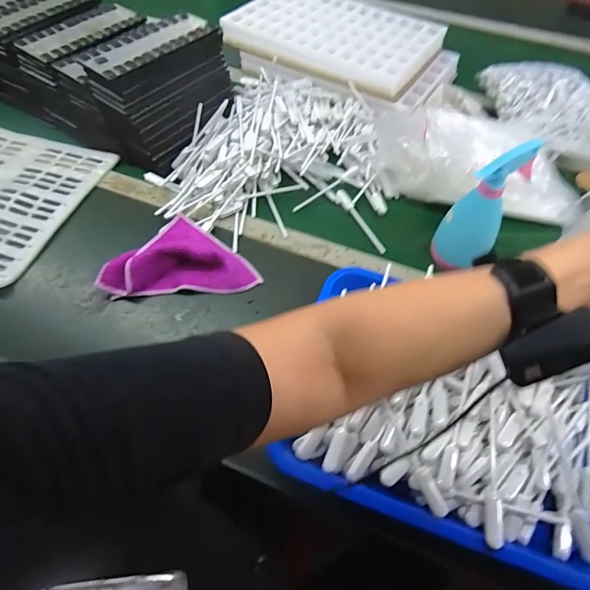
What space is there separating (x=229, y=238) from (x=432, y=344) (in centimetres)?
41.7

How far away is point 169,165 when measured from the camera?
66.3 cm

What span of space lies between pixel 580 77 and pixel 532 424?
642 millimetres

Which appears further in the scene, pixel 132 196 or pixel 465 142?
pixel 132 196

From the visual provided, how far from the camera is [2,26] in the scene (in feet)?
2.094

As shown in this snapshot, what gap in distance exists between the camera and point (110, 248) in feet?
1.924

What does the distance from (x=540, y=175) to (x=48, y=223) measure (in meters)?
0.765

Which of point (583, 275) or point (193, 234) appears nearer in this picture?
point (583, 275)

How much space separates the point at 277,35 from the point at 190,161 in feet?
1.143

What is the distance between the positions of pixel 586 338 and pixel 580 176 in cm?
58.8

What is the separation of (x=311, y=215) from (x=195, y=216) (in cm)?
19.1

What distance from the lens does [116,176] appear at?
679 millimetres

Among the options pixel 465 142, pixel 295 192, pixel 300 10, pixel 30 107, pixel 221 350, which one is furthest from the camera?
pixel 300 10

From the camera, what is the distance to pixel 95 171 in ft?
2.233

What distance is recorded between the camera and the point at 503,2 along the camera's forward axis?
3.635ft

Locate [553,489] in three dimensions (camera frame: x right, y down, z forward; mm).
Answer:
(268, 201, 392)

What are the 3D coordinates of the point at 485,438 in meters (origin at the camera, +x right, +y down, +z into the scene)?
(0.210, 0.156, 0.418)

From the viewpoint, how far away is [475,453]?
405mm

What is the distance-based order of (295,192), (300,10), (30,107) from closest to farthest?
(295,192) → (30,107) → (300,10)

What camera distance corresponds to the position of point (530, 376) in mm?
257

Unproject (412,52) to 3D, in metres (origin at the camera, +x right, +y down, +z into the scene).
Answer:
(0.235, -0.481, 0.723)

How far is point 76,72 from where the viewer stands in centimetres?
58.4

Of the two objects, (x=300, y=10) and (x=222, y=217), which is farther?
(x=300, y=10)
